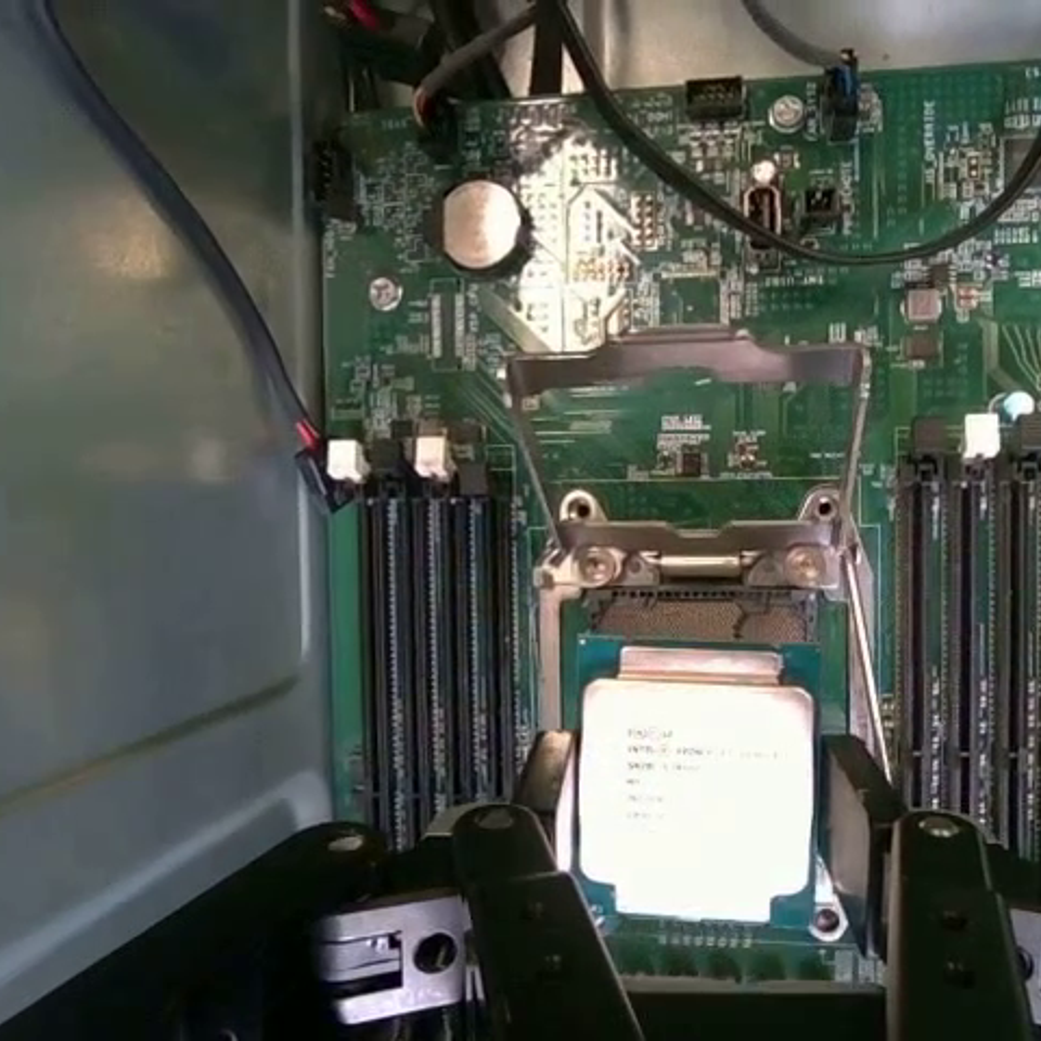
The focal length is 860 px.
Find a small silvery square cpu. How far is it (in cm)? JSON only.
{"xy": [690, 794], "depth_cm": 14.5}
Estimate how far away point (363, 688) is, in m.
0.205
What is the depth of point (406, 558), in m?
0.200
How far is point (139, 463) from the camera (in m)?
0.148
